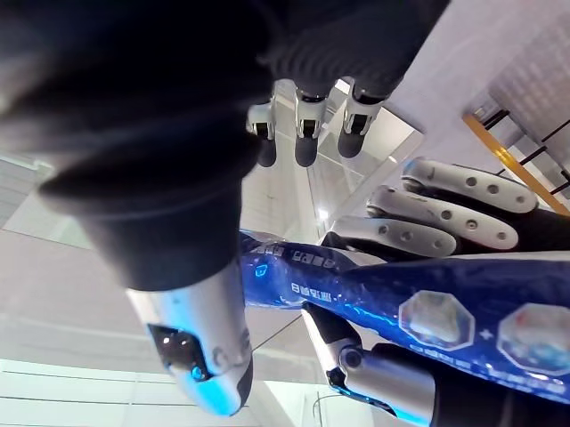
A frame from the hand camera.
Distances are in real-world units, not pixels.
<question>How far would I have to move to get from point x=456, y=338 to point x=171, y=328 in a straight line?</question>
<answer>7.8 centimetres</answer>
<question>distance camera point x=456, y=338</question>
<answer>7.5 centimetres</answer>
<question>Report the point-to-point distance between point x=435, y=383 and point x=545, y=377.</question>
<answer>3.2 centimetres</answer>
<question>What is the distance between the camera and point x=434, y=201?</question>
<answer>12.1 centimetres</answer>
